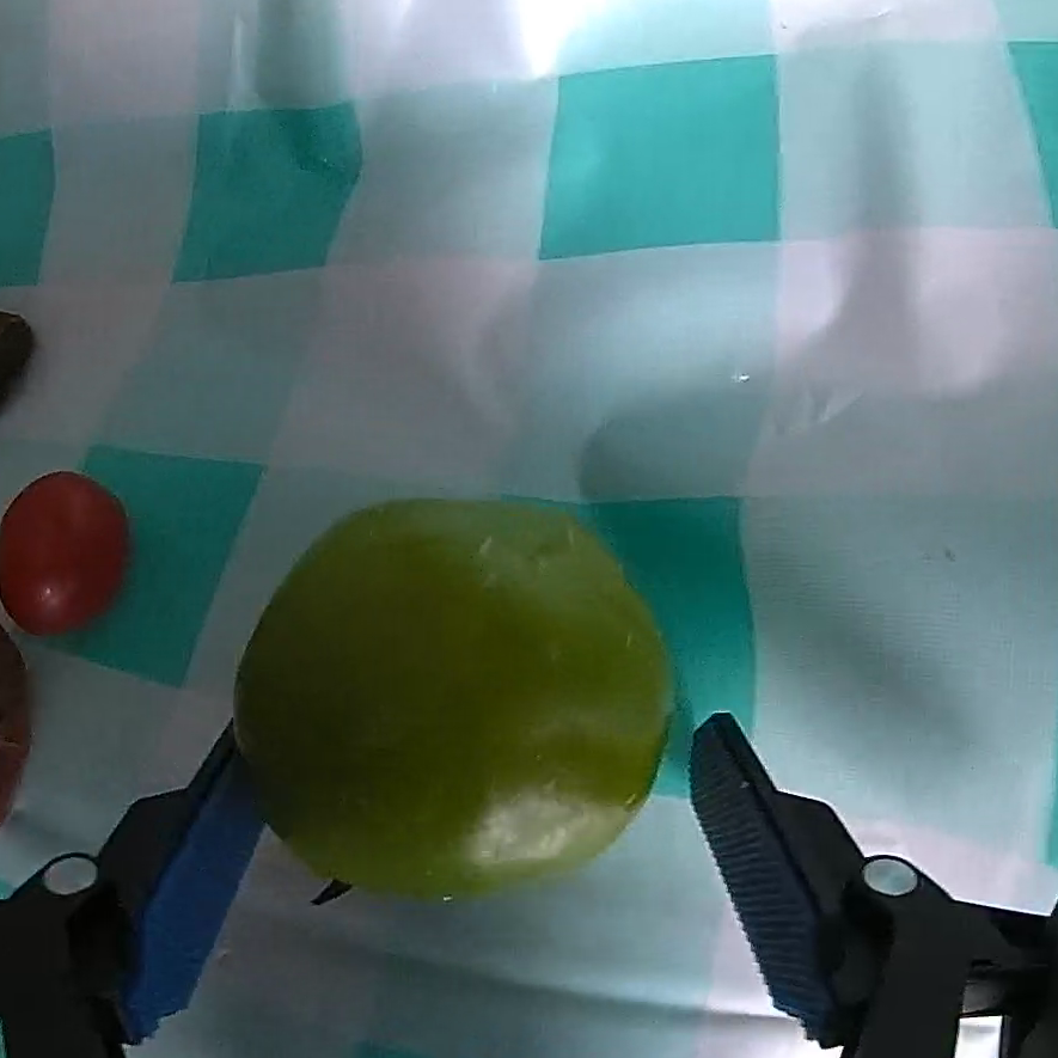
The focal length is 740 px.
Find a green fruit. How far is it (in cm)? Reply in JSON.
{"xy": [453, 697], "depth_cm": 8.4}
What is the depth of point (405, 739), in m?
0.084
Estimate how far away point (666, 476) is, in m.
0.135
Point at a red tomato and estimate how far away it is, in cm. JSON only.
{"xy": [61, 554], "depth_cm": 13.9}
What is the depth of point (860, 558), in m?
0.107
